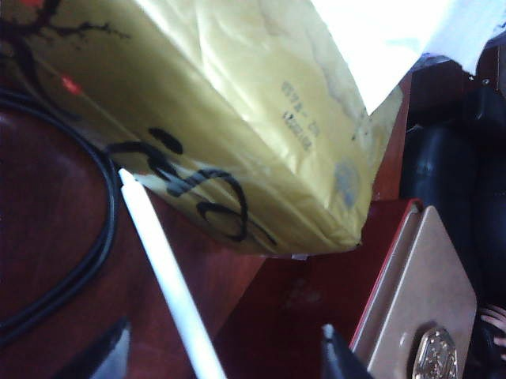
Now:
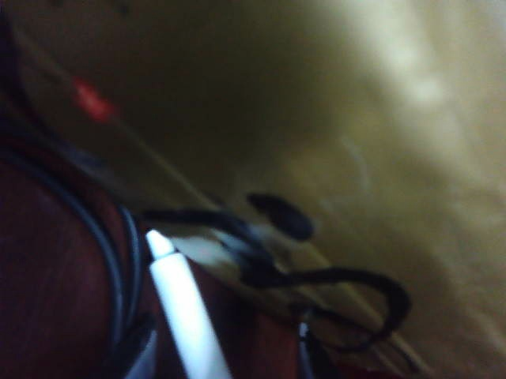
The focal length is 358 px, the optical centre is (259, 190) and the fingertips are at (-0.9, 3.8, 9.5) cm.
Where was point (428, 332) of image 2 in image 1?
[258, 205]
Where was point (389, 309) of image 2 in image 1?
[236, 192]
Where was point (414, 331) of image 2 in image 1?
[253, 206]
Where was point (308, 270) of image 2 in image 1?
[192, 174]
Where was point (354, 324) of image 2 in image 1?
[230, 211]
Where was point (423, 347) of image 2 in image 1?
[264, 218]
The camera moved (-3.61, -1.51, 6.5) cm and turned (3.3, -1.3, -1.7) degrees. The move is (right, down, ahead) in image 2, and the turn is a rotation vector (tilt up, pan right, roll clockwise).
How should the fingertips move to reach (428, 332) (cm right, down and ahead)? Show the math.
Match in image 1: (258, 205)
Lens distortion: small
Corrected for the turn = (258, 205) rotated by (-3.3, 1.3, 1.7) degrees = (265, 226)
Parallax in x = 265 − 428 = -163 px
Pixels from centre = 265 − 259 = 6 px
Depth = (focal length × move right − pixels from centre × move ahead) ÷ parallax = (358 × (-3.61) − 6 × 6.5) ÷ (-163) = (-1292.38 − 39) ÷ (-163) = -1331.38 ÷ (-163) = 8.2 cm
Right of the camera = (x − centre x) × depth ÷ focal length = (428 − 259) × 8.2 ÷ 358 = 3.9 cm
Down from the camera = (y − centre y) × depth ÷ focal length = (332 − 190) × 8.2 ÷ 358 = 3.3 cm
From the fingertips = (right, down, depth) − fingertips = (3.9, 3.3, 8.2) − (-0.9, 3.8, 9.5) = (4.8, -0.5, -1.3) cm
If I closed now, would that point be between the fingertips? maybe
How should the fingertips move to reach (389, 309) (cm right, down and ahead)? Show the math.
Match in image 1: (236, 192)
Lens distortion: small
Corrected for the turn = (236, 192) rotated by (-3.3, 1.3, 1.7) degrees = (244, 212)
Parallax in x = 244 − 389 = -145 px
Pixels from centre = 244 − 259 = -15 px
Depth = (focal length × move right − pixels from centre × move ahead) ÷ parallax = (358 × (-3.61) − (-15) × 6.5) ÷ (-145) = (-1292.38 − (-97.5)) ÷ (-145) = -1194.88 ÷ (-145) = 8.2 cm
Right of the camera = (x − centre x) × depth ÷ focal length = (389 − 259) × 8.2 ÷ 358 = 3.0 cm
Down from the camera = (y − centre y) × depth ÷ focal length = (309 − 190) × 8.2 ÷ 358 = 2.7 cm
From the fingertips = (right, down, depth) − fingertips = (3.0, 2.7, 8.2) − (-0.9, 3.8, 9.5) = (3.9, -1.1, -1.3) cm
If I closed now, would that point be between the fingertips? maybe
